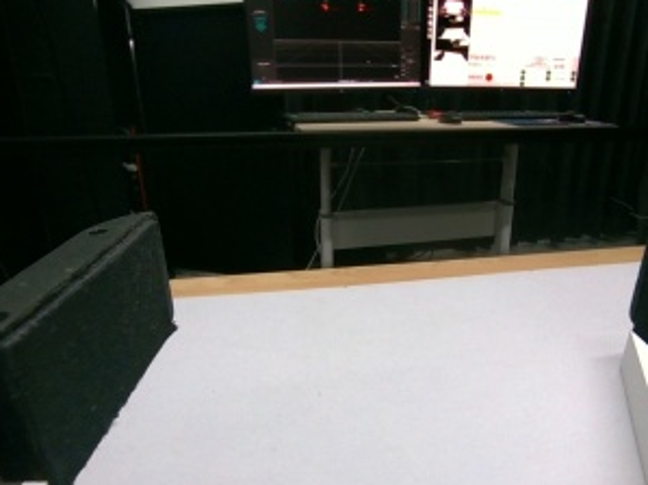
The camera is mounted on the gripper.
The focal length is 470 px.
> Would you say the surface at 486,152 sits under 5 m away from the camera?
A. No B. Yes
B. Yes
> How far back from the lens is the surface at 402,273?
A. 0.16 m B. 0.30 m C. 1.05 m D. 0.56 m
D. 0.56 m
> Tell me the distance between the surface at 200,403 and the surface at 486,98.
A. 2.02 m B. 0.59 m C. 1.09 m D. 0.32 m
A. 2.02 m
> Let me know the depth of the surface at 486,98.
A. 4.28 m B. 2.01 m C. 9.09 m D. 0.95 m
B. 2.01 m
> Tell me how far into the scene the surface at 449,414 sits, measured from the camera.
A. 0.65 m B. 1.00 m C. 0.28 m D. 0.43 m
C. 0.28 m
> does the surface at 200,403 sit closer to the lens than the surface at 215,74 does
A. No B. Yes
B. Yes
